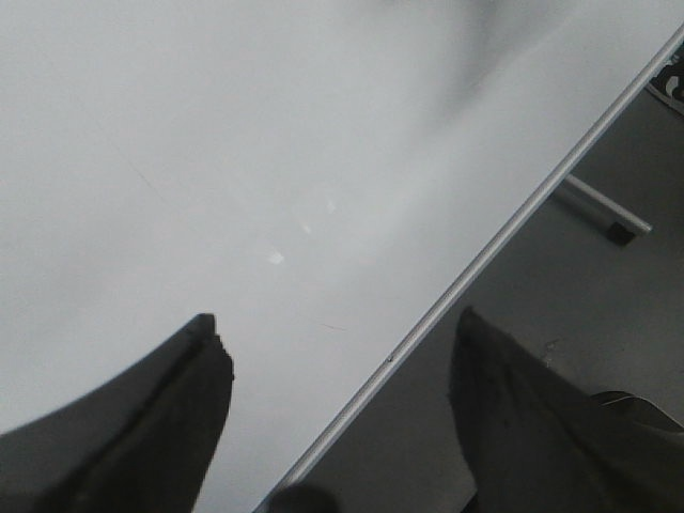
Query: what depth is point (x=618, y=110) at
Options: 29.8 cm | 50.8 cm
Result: 50.8 cm
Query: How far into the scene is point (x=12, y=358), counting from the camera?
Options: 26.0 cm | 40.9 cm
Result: 26.0 cm
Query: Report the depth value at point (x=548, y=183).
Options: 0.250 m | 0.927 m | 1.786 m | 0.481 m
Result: 0.481 m
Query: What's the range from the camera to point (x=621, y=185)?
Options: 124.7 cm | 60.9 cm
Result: 124.7 cm
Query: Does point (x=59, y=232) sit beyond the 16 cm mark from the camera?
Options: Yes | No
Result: Yes
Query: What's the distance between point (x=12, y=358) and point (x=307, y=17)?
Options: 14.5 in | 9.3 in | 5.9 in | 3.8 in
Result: 9.3 in
